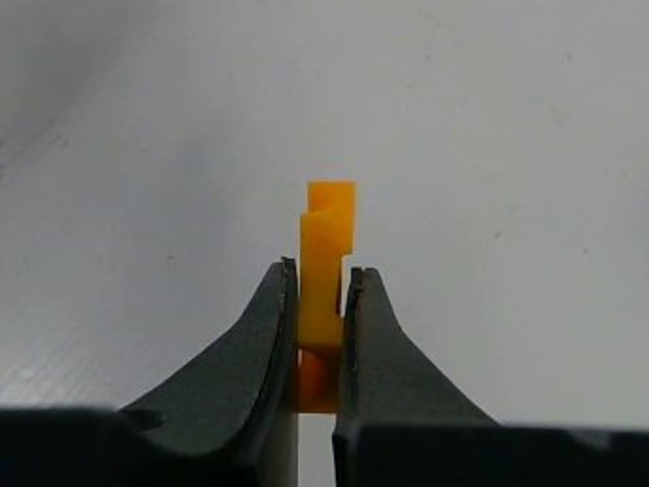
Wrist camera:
Q: Can you measure pixel <12, 180> to pixel <459, 350> (cm)? A rough figure will do. Write numbers in words.
A: twenty-one centimetres
Q: At what distance from the camera does the orange lego @ <325, 238> appear (cm)? A rough figure will do. Write numbers in words.
A: fourteen centimetres
Q: Please tell me whether pixel <459, 350> or pixel <289, 4> is farther from the camera.
A: pixel <459, 350>
